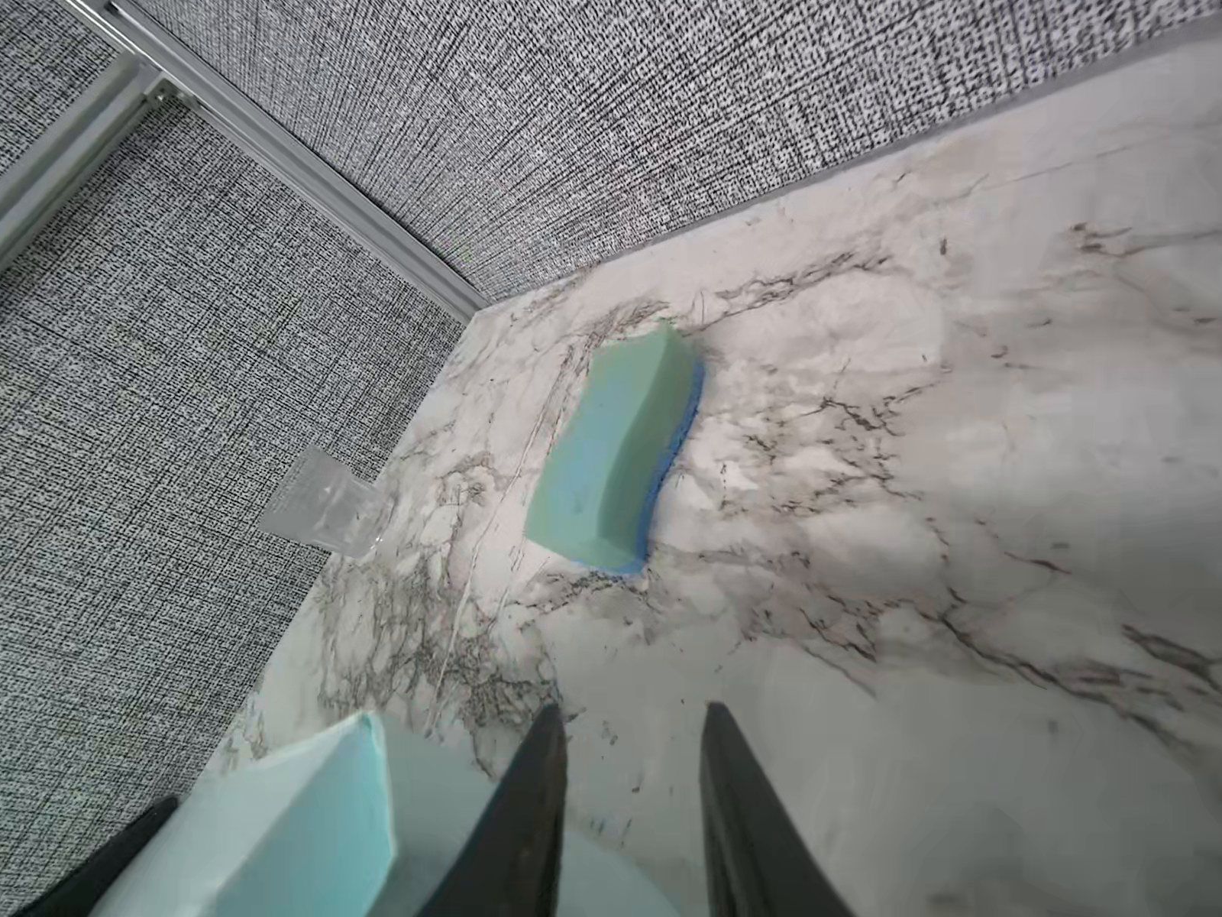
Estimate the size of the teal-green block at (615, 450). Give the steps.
Physical span ~ 11.4 cm
Opposite edges: (577, 561), (659, 323)
Span in pixels = sqrt((659 - 577)**2 + (561 - 323)**2) = 252 px
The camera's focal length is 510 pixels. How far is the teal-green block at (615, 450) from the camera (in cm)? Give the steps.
Depth = focal length * physical span / span in pixels = 510 * 11.4 / 252 = 23.1 cm
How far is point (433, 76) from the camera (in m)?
0.42
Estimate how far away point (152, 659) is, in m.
0.56
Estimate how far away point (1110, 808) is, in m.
0.10
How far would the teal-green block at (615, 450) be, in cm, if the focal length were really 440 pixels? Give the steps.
Depth = focal length * physical span / span in pixels = 440 * 11.4 / 252 = 19.9 cm
